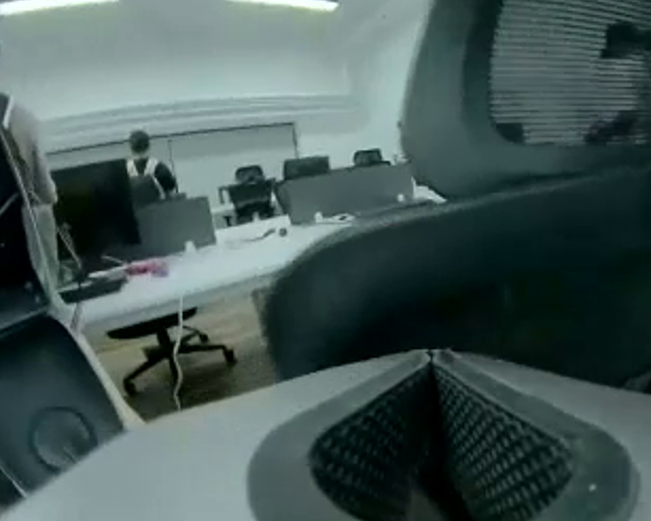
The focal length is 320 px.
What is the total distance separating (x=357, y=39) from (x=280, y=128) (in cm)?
174.6

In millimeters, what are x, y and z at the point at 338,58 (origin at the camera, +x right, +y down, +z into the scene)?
(45, -3043, 4322)

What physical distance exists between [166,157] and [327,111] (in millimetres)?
2334

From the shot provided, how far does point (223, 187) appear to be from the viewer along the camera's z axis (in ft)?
14.077

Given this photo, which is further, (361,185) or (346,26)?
(346,26)

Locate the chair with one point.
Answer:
[599, 117]

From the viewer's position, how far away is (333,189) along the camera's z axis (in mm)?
1788

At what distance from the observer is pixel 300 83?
425.4cm

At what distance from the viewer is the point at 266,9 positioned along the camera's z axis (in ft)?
12.073

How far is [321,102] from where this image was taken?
4.371 metres

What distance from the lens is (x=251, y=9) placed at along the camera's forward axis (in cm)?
361.7

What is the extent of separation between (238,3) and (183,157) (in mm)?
2170

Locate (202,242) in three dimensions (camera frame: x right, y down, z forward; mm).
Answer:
(-596, -75, 1600)

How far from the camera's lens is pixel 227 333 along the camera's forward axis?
249.8 centimetres

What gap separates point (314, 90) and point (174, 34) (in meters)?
2.029

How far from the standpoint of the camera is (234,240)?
166.4cm
